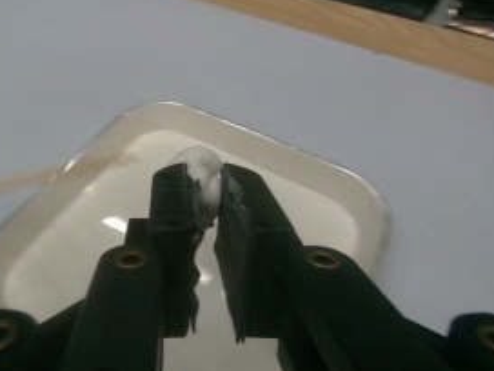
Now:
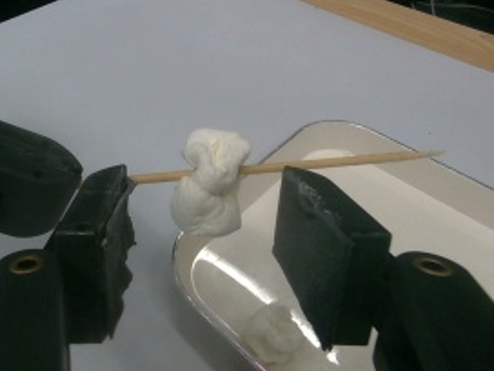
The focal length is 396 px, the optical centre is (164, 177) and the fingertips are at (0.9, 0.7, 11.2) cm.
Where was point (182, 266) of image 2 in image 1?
out of view
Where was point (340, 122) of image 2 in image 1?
[162, 103]
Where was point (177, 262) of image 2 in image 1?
out of view
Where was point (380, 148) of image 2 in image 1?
[200, 123]
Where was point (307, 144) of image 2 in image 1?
[131, 129]
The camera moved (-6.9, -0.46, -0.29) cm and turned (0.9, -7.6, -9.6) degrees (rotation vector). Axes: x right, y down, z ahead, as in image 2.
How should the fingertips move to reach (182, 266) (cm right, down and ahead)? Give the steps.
Same point in image 1: out of view, so can't triangulate
Estimated depth ≈ 18.7 cm
Right of the camera = (x - centre x) * depth / focal length = (182 - 164) * 18.7 / 396 = 0.8 cm
Down from the camera = (y - centre y) * depth / focal length = (266 - 177) * 18.7 / 396 = 4.2 cm
Offset = (right, down, depth) - fingertips = (0.8, 4.2, 18.7) - (0.9, 0.7, 11.2) = (-0.1, 3.5, 7.5) cm
Between the fingers? no
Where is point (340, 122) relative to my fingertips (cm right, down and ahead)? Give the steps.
Same point in image 1: (162, 103)
Lens distortion: small
Without the rotation = (162, 103) rotated by (-0.9, 7.6, 9.6) degrees = (226, 114)
Shift in x = 226 - 340 = -114 px
Pixels from centre = 226 - 164 = 62 px
Depth = (focal length * move right - pixels from centre * move ahead) / shift = (396 * (-6.9) - 62 * (-0.29)) / (-114) = (-2732.4 - (-17.98)) / (-114) = -2714.42 / (-114) = 23.8 cm
Right of the camera = (x - centre x) * depth / focal length = (340 - 164) * 23.8 / 396 = 10.6 cm
Down from the camera = (y - centre y) * depth / focal length = (122 - 177) * 23.8 / 396 = -3.3 cm
Offset = (right, down, depth) - fingertips = (10.6, -3.3, 23.8) - (0.9, 0.7, 11.2) = (9.7, -4.0, 12.6) cm
Between the fingers? no
